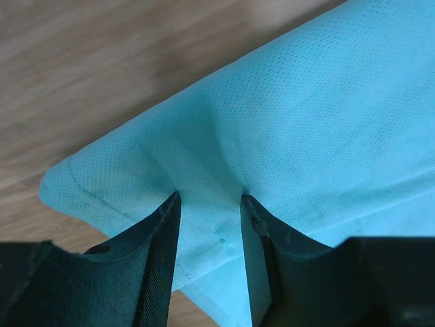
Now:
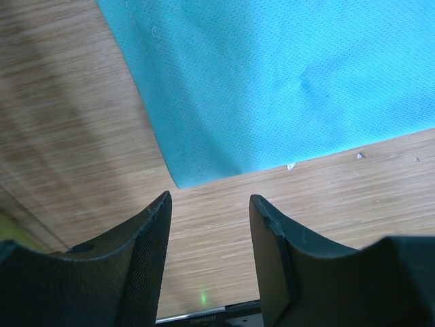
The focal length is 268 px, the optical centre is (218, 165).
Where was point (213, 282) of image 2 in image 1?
out of view
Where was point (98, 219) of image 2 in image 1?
out of view
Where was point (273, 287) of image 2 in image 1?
on the gripper
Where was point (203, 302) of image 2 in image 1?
out of view
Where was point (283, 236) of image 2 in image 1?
on the gripper
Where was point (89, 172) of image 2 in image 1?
out of view
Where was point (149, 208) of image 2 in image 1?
on the gripper
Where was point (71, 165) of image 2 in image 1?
out of view
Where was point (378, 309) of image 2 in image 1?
on the gripper
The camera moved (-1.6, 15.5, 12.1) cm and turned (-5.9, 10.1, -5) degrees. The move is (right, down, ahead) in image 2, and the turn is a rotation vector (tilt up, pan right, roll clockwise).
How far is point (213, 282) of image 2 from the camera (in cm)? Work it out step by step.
Match in image 1: out of view, so can't triangulate
Estimated depth ~ 28.0 cm
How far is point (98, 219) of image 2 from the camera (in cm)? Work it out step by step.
Match in image 1: out of view, so can't triangulate
Estimated depth ~ 19.3 cm
